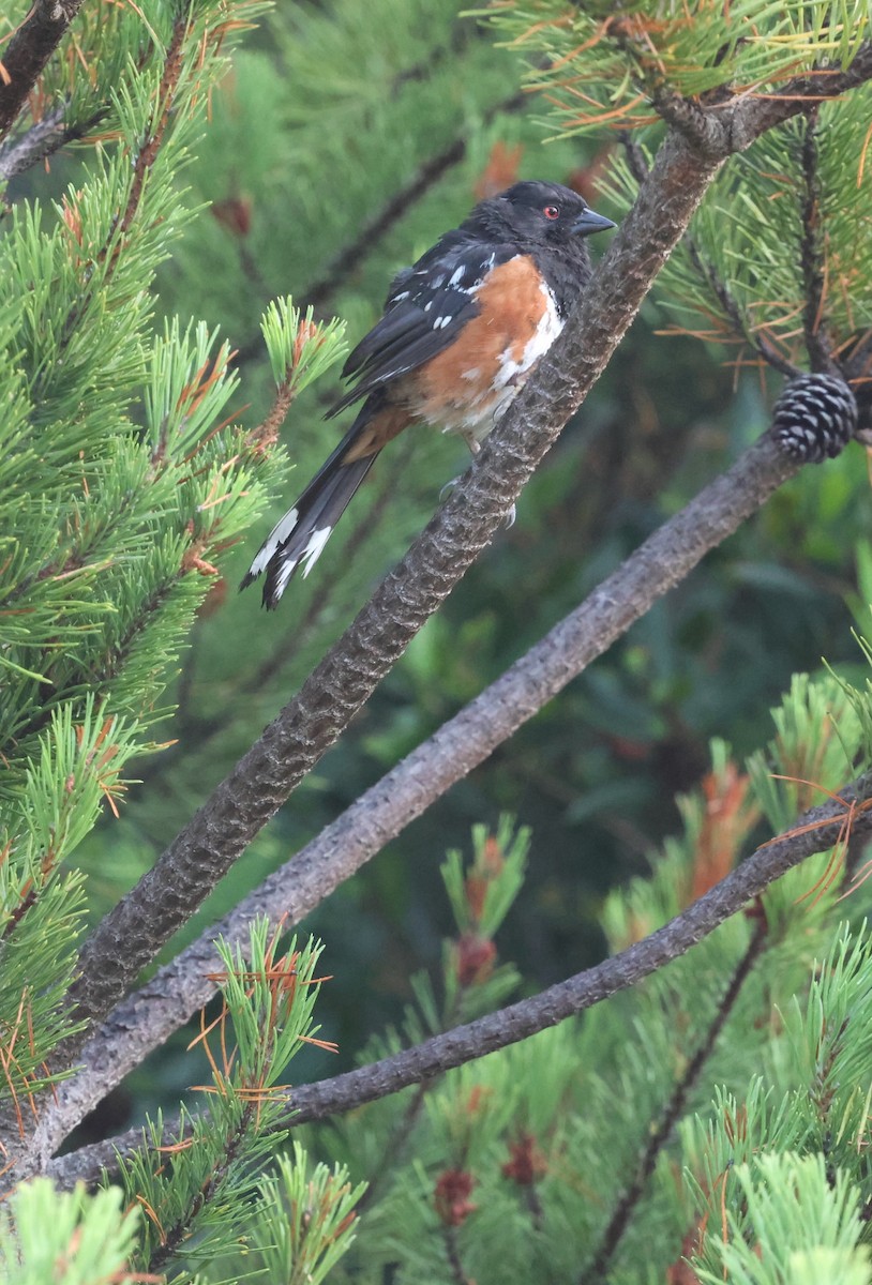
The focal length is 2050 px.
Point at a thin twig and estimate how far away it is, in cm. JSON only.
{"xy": [813, 255], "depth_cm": 71.8}
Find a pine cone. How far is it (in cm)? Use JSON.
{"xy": [814, 418], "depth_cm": 72.8}
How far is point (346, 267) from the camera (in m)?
1.03
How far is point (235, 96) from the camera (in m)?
1.05
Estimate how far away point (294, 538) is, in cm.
88.1
